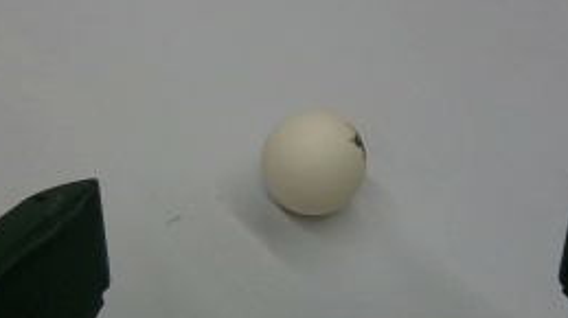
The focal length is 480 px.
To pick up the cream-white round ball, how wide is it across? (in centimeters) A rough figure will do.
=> 4 cm
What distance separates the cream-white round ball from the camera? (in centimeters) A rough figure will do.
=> 16 cm
